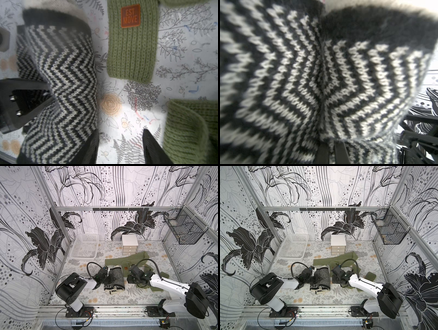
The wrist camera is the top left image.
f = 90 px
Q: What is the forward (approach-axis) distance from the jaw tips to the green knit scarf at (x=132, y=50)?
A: 9.7 cm
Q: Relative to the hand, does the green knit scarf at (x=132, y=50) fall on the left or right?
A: right
